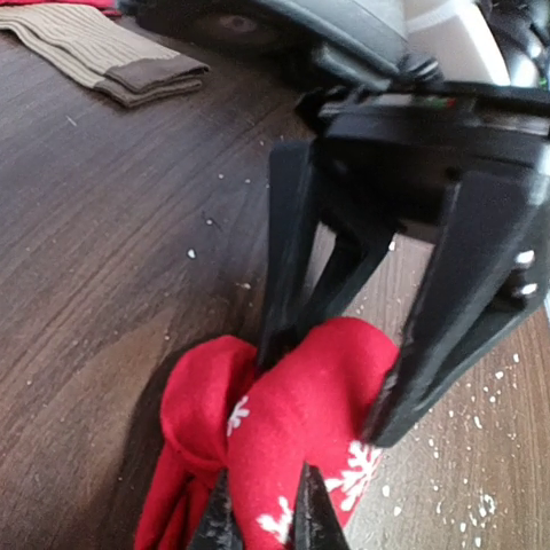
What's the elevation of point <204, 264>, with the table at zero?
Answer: 0mm.
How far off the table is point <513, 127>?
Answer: 108mm.
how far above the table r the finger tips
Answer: 22mm.
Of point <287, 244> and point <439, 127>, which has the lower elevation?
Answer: Point <287, 244>.
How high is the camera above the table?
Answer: 119mm.
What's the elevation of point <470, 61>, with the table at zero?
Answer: 112mm.
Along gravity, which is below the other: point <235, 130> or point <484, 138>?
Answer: Point <235, 130>.
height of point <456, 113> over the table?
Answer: 99mm.
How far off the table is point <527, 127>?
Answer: 111mm.
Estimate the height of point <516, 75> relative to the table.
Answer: 119mm.
